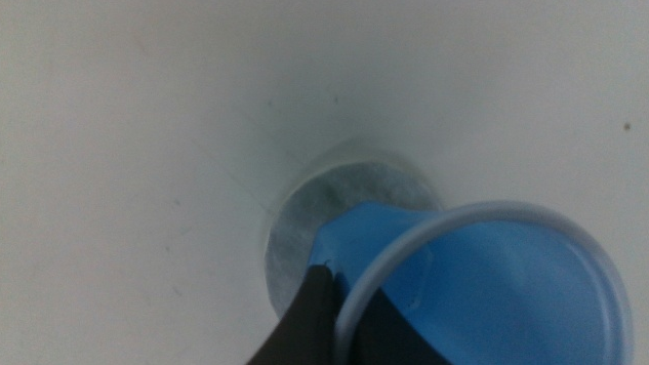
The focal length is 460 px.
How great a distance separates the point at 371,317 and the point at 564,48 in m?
0.199

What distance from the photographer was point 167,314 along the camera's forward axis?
0.199 meters

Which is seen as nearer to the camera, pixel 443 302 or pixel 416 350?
pixel 416 350

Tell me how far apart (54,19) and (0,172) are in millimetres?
66

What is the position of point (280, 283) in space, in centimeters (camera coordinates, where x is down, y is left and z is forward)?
(4.5, 2.0, 20.6)

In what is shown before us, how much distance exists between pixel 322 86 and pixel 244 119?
0.038 m

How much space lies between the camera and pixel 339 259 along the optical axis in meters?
0.183

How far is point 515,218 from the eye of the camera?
21.7 cm

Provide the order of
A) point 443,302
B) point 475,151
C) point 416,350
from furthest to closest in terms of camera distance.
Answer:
point 475,151
point 443,302
point 416,350

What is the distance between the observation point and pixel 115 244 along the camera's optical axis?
19.5cm

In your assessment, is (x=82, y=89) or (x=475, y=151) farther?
(x=475, y=151)

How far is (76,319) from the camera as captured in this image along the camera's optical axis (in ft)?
0.633

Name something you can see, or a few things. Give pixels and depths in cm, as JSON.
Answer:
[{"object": "cup", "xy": [487, 290], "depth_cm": 18.4}, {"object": "mat", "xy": [333, 208], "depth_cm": 20.8}]

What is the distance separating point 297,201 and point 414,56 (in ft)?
0.283

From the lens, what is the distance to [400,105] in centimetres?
21.5

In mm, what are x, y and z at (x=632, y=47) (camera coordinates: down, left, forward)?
(-68, -155, 234)

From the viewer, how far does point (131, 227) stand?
19.6 centimetres

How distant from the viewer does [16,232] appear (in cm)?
18.9
